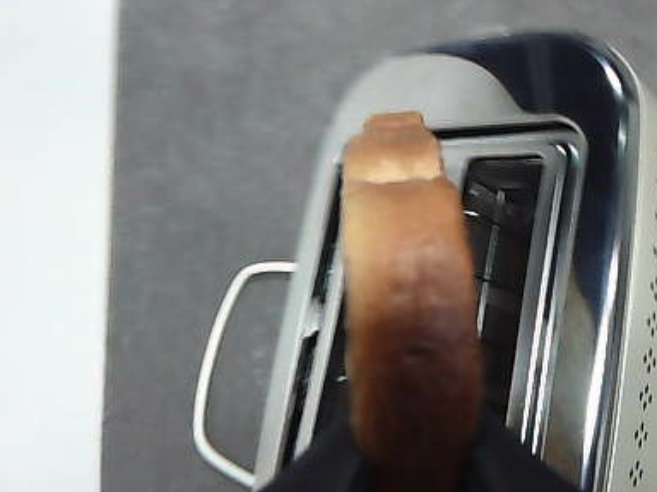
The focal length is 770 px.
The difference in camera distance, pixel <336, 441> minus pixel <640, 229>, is -16 cm.
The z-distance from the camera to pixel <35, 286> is 72 cm.
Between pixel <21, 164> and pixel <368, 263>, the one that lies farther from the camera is pixel <21, 164>.
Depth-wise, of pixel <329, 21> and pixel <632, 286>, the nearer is pixel <632, 286>.
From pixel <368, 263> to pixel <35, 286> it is 67 cm.
